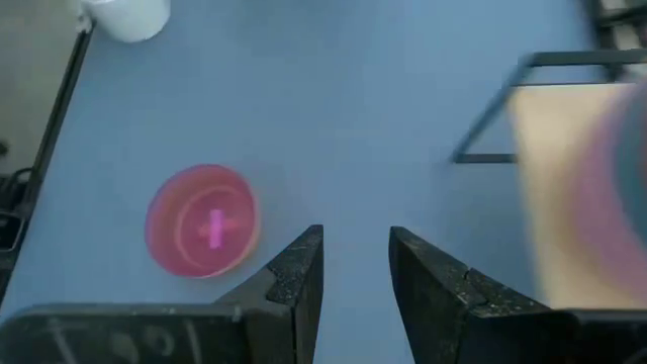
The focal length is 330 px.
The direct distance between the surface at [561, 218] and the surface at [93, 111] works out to 58.2 cm.
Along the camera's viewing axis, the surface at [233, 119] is 45.7 cm out.
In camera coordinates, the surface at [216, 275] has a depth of 37.0 cm.
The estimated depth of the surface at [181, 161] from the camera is 43.7 cm.
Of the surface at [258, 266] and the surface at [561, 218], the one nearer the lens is the surface at [561, 218].
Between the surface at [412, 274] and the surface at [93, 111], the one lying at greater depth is the surface at [93, 111].
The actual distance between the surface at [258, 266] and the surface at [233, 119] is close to 20.7 cm.
